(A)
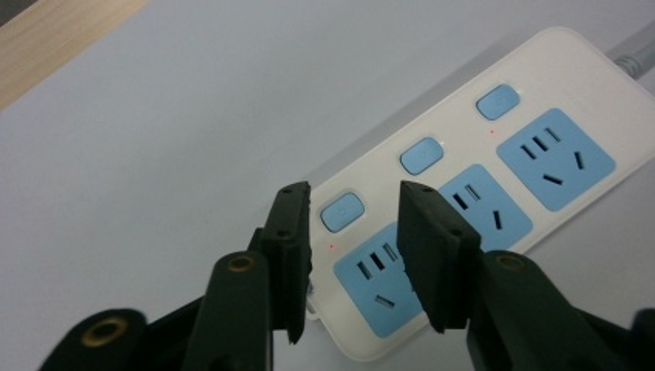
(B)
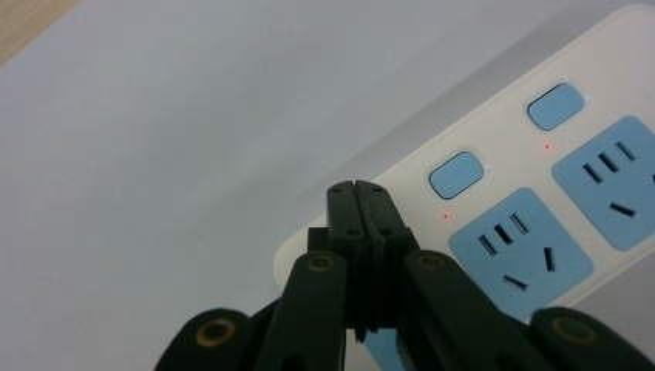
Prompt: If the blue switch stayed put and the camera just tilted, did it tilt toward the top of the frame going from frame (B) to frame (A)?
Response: no

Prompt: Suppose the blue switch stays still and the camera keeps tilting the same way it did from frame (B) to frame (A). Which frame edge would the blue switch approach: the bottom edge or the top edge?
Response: the top edge

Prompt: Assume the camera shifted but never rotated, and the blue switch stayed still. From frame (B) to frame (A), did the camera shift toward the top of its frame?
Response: no

